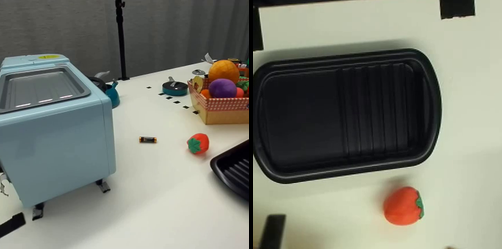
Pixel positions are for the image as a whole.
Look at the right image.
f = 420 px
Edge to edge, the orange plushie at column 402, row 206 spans 6 cm.
